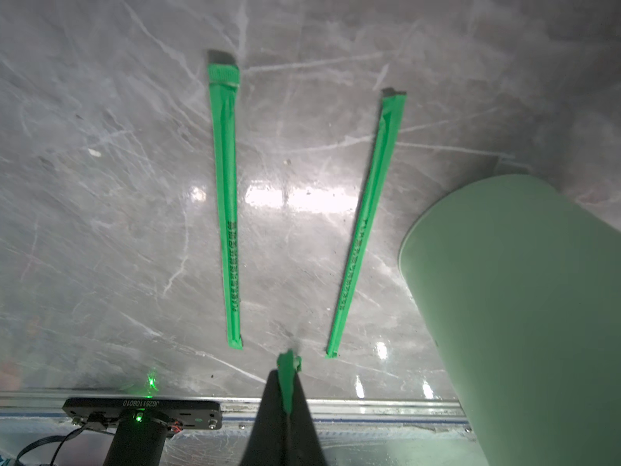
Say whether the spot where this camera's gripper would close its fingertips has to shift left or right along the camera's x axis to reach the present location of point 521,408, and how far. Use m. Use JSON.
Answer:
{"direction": "right", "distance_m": 0.087}

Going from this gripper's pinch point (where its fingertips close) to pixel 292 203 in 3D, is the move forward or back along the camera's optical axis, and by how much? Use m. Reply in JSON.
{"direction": "forward", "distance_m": 0.067}

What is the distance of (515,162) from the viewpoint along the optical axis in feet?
0.522

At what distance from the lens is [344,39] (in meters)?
0.115

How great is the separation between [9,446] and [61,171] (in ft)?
1.843

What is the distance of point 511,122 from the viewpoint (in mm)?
145

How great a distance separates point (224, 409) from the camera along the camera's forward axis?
34.1cm

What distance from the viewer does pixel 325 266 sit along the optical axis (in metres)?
0.198

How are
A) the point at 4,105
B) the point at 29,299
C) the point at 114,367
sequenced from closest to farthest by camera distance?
1. the point at 4,105
2. the point at 29,299
3. the point at 114,367

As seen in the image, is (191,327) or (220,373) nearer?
(191,327)

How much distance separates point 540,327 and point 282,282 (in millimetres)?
147

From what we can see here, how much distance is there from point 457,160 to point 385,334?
16.7 centimetres

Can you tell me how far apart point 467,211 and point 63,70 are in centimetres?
21.3

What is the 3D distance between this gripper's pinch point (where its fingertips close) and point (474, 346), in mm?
90

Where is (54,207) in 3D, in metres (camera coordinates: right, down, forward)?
(-0.159, -0.015, 0.148)

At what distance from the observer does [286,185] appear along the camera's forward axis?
155 mm

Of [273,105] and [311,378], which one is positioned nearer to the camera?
[273,105]

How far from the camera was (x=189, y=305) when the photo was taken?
212 millimetres

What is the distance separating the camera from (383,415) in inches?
15.04

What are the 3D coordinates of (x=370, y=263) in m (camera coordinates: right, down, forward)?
(0.044, 0.022, 0.200)

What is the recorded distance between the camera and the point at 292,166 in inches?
5.82

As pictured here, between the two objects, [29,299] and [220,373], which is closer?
[29,299]

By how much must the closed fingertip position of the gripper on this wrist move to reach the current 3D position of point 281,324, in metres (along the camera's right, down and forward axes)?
(-0.019, 0.027, 0.142)

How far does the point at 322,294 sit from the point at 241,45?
167mm

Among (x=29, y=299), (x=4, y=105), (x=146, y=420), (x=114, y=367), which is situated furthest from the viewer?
(x=146, y=420)

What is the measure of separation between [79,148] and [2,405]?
0.423 m

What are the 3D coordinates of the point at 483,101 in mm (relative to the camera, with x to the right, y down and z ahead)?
(84, -61, 137)
